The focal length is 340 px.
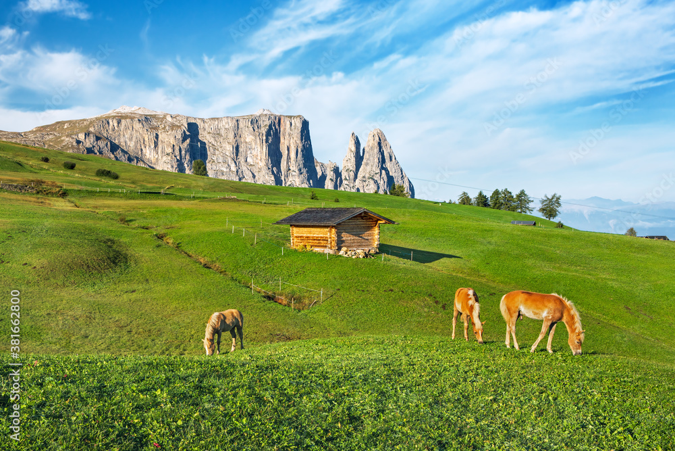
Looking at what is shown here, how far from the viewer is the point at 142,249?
36.9m

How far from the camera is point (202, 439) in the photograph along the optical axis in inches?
261

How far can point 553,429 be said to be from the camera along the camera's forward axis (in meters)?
7.82

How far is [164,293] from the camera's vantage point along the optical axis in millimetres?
26953

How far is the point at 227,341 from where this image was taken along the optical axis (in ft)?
66.5

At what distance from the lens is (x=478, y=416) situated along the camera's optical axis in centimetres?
835

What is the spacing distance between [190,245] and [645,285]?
169 ft

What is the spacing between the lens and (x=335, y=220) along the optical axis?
37.4m

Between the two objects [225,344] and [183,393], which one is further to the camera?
[225,344]

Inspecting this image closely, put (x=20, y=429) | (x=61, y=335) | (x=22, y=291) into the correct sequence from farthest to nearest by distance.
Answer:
(x=22, y=291)
(x=61, y=335)
(x=20, y=429)

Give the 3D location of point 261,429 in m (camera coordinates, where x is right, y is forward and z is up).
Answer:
(-1.60, 7.12, -4.29)

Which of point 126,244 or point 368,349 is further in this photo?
point 126,244

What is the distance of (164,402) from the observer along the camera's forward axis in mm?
7633

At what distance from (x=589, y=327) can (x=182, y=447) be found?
2908 cm

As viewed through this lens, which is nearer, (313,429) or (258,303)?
(313,429)

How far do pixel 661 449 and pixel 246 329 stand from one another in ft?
64.3

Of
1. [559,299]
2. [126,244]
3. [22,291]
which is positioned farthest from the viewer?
[126,244]

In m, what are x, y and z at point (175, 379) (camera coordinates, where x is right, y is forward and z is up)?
(-4.23, 8.86, -4.03)

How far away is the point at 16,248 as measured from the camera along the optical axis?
30.6 meters

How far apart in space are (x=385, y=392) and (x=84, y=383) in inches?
296

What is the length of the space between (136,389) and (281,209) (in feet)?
201

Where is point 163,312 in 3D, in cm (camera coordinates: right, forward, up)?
(-1214, 2362, -608)

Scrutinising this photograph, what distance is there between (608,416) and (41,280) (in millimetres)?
34421
